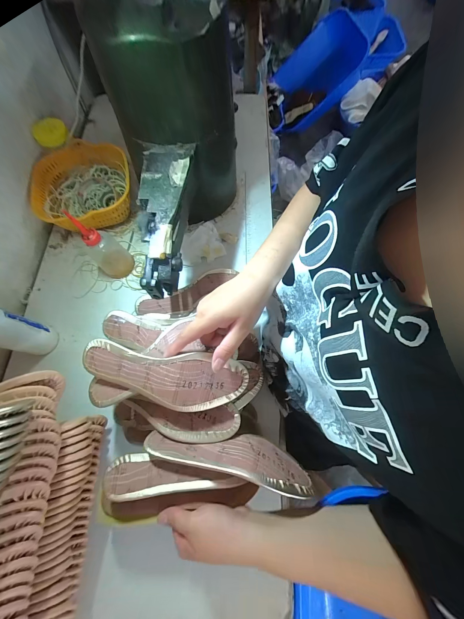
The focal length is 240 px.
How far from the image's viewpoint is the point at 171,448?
0.320 metres

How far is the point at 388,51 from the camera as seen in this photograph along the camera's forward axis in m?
1.539

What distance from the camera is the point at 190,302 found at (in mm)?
479

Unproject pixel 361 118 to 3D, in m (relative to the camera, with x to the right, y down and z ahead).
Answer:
(0.757, -1.114, 1.422)

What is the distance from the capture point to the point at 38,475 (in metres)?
0.266

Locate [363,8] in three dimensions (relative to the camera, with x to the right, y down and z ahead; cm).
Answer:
(77.2, -175.9, 142.5)

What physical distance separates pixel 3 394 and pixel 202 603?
1.321ft

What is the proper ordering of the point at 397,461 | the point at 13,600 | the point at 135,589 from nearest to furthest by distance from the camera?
the point at 397,461, the point at 13,600, the point at 135,589

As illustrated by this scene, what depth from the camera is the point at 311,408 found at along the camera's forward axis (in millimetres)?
286

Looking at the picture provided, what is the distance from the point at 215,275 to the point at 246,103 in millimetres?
525

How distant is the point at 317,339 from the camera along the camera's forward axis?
0.235 meters

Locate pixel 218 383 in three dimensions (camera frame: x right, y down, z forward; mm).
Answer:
(-18, 98, 323)

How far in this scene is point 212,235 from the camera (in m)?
0.556

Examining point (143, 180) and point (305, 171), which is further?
point (305, 171)

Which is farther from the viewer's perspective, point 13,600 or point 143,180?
point 143,180

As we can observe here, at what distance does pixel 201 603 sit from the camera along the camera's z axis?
1.160 feet

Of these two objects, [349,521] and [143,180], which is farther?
[143,180]

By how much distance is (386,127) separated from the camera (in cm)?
20.9

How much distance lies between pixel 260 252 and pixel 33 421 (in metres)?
0.347

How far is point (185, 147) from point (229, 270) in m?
0.226

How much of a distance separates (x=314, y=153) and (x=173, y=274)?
1.507 meters

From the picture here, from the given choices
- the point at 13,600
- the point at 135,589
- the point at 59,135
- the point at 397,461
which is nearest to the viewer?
the point at 397,461

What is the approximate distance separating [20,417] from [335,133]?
182.4 cm
